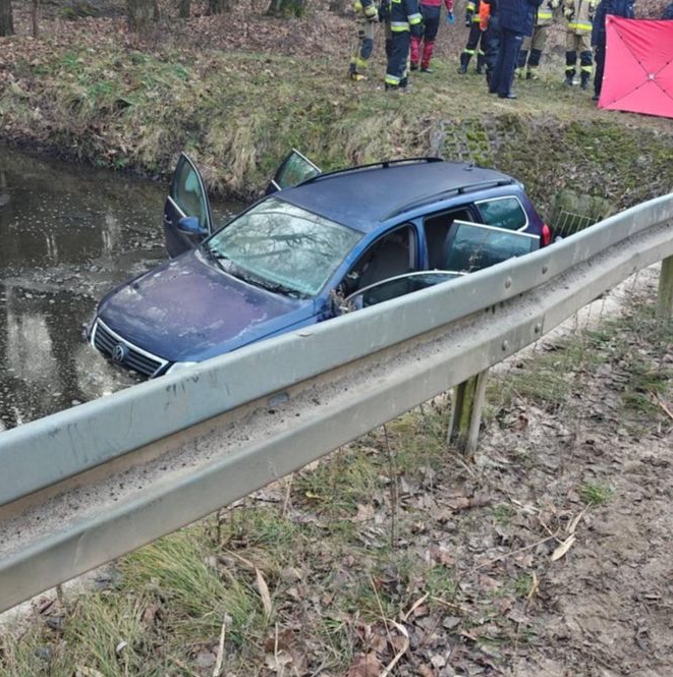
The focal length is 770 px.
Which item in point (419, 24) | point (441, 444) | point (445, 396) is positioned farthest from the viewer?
point (419, 24)

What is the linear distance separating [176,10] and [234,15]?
1.98m

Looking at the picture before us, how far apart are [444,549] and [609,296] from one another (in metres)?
3.73

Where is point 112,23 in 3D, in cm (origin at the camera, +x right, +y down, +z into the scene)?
(-525, -738, 1800)

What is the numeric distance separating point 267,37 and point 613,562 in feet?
55.7

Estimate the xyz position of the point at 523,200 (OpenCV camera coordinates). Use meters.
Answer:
(1.73, -1.28, 7.10)

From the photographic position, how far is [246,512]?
3116 millimetres

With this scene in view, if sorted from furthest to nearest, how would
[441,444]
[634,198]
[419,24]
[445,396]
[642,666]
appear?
[419,24] → [634,198] → [445,396] → [441,444] → [642,666]

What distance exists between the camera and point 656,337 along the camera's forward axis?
16.1 feet

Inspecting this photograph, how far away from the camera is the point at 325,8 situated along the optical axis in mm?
23507

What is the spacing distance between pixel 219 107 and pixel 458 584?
11789 millimetres

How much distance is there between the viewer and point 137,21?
1578 centimetres

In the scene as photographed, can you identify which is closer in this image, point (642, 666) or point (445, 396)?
point (642, 666)

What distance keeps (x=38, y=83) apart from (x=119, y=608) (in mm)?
13264

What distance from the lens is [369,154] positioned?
12080 mm

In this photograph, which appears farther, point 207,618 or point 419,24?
point 419,24

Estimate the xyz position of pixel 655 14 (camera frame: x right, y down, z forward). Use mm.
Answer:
(10132, -10294, 24420)

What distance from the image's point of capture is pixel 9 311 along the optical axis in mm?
7861

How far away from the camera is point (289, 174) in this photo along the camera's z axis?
7.83m

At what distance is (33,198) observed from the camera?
11.4 m

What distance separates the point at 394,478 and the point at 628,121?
1149 cm

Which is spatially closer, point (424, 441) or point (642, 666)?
point (642, 666)

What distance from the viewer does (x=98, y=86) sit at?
13.5 metres
